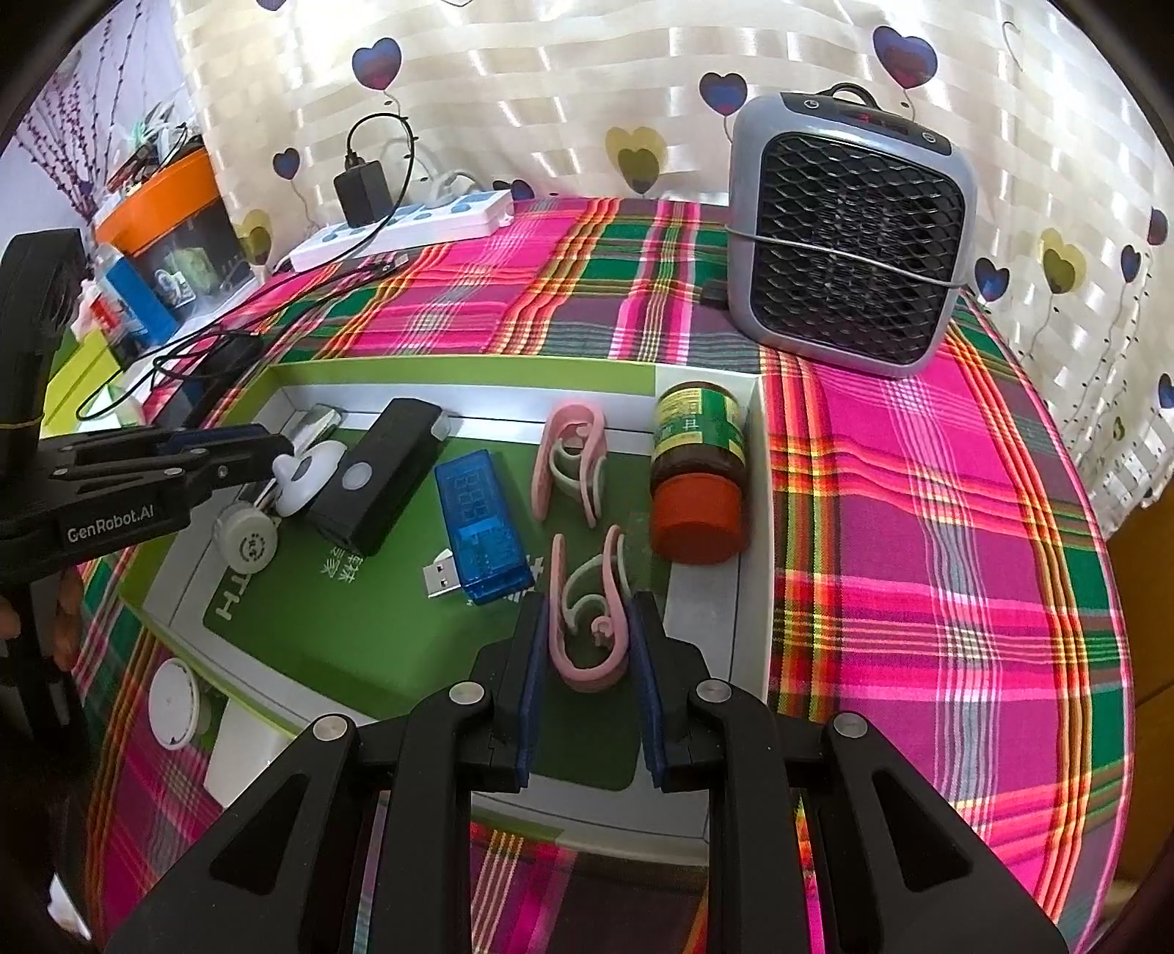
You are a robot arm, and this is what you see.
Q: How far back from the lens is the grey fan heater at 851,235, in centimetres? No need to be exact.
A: around 14 centimetres
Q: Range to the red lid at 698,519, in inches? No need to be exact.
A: around 5 inches
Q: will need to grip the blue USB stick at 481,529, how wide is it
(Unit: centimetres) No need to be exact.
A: around 2 centimetres
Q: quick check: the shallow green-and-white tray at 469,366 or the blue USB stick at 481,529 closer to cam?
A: the blue USB stick
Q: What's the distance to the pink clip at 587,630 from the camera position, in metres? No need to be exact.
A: around 0.13 metres
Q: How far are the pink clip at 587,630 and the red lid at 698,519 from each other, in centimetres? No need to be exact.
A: around 5 centimetres
